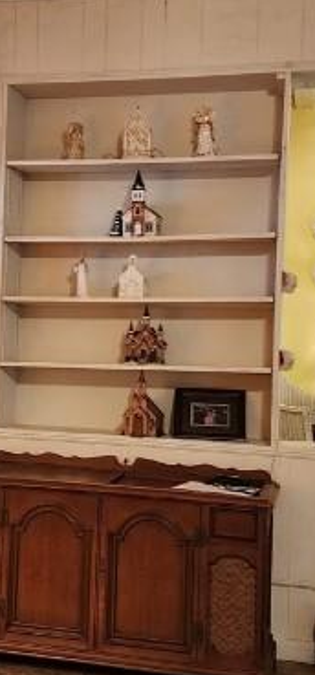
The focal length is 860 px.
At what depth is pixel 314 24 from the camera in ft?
12.1

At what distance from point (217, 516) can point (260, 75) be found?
1.89 meters

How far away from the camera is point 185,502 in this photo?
3314 millimetres

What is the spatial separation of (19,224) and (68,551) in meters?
1.61

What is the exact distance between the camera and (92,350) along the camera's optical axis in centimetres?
410

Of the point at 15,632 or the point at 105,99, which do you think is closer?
the point at 15,632

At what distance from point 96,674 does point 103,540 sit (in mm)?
560

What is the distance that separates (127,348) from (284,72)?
1397 millimetres

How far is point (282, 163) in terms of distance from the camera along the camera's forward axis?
3694 millimetres

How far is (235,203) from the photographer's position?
3964mm

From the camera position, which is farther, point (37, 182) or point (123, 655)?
point (37, 182)

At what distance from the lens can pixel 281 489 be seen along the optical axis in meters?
3.71

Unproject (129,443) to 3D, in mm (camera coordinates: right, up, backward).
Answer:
(-129, -470, -3812)

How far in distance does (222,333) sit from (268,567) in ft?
3.71

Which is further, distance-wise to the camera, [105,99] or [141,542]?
[105,99]

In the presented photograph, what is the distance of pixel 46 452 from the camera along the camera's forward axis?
3884mm

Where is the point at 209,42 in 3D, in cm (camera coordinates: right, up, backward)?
(23, 130, -376)

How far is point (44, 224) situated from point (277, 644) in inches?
86.1

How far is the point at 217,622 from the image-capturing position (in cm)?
331

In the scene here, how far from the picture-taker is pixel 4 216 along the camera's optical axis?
3931 mm

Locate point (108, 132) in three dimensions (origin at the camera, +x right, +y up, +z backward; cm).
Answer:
(-24, 99, -410)
